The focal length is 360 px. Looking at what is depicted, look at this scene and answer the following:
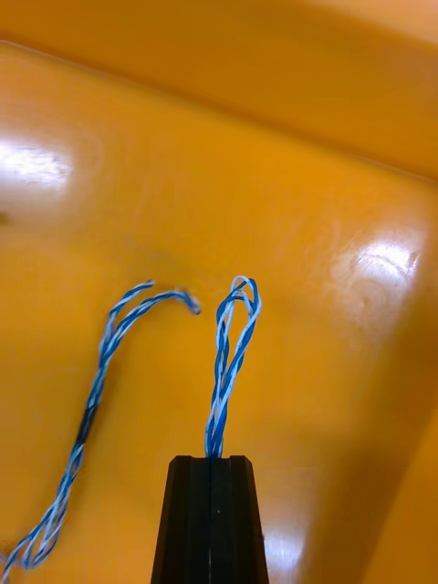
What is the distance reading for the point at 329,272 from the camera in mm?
149

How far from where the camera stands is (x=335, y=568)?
0.167 m

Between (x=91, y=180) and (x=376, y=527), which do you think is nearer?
(x=91, y=180)

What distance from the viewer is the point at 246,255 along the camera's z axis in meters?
0.148

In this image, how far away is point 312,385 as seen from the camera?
0.507 feet

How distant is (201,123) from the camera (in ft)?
0.460

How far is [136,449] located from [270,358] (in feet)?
0.232

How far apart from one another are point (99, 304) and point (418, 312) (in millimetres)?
134

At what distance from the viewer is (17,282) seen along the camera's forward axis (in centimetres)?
14.7

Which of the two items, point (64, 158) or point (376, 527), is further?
point (376, 527)

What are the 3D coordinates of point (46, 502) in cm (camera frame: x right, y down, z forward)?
(-7.4, 9.4, 15.9)

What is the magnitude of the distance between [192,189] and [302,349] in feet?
0.265

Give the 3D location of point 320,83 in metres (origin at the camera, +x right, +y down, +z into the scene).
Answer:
(0.034, -0.064, 0.110)

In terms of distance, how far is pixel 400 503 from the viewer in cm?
16.2

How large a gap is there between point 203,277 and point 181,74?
0.075 meters

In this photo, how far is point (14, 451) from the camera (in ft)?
0.511

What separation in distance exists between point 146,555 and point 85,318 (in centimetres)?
11.4

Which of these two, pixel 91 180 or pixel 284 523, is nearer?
pixel 91 180

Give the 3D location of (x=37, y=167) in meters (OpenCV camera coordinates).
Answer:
(-0.069, -0.049, 0.141)

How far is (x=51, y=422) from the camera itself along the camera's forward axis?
0.507 ft

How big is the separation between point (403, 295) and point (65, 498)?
0.169m
